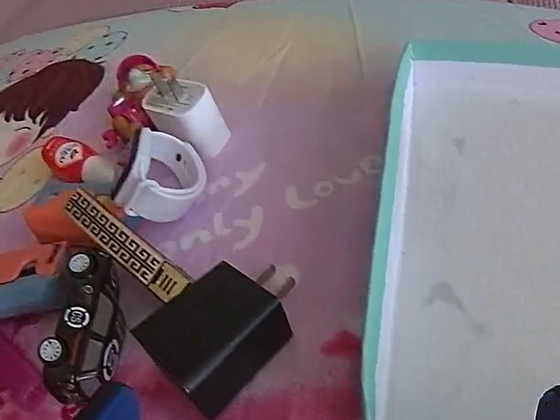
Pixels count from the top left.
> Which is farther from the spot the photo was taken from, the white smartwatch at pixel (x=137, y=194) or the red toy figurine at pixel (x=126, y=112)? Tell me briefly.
The farther one is the red toy figurine.
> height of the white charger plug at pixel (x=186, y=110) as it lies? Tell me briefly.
It stands 0.037 metres high.
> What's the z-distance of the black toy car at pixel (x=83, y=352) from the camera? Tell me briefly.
0.175 metres from the camera.
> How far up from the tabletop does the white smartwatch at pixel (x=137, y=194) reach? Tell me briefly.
I'd say 0.040 metres.
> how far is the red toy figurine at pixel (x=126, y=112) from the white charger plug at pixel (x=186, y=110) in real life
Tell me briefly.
Best guess: 0.065 metres.
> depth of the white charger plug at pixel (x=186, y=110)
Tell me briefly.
Estimated at 0.254 metres.
